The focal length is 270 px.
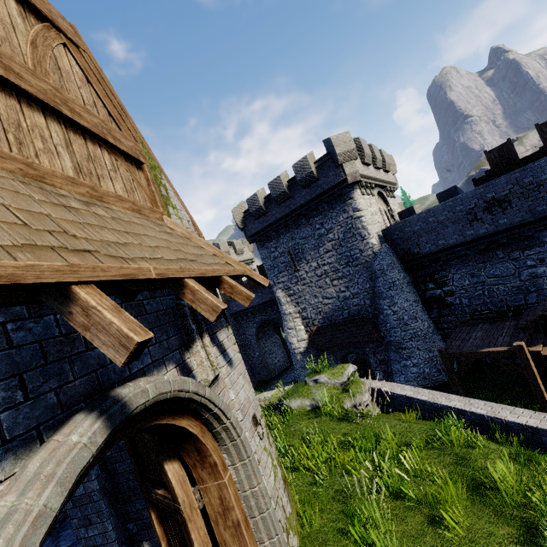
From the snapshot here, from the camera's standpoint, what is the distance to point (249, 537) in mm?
3672

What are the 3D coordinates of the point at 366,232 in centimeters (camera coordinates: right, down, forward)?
(613, -274, 1808)

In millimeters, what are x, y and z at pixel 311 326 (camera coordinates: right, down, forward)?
(3083, 4330, 22172)

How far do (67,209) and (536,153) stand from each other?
19143 millimetres

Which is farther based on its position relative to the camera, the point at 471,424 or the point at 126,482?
the point at 471,424

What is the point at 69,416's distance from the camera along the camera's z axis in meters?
2.04

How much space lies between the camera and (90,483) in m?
4.95

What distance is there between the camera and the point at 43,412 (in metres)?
1.89

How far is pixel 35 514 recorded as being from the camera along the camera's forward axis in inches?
56.8

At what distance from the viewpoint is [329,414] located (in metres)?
8.54

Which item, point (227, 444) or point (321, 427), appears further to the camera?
point (321, 427)

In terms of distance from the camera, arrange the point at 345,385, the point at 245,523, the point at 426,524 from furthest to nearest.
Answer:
the point at 345,385
the point at 426,524
the point at 245,523

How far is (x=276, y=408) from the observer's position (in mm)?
10531

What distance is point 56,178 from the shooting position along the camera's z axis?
107 inches

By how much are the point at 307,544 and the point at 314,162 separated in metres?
18.9

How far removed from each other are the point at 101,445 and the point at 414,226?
62.2 feet

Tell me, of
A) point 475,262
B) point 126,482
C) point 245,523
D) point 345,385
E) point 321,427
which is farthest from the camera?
point 475,262

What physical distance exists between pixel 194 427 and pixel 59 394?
185cm

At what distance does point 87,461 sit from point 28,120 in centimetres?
321

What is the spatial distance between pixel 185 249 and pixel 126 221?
0.81 meters

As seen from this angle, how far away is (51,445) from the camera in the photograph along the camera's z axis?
5.84 feet

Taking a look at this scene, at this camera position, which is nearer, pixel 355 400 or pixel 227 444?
pixel 227 444

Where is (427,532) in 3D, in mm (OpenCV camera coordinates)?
(2377, 3998, 4215)
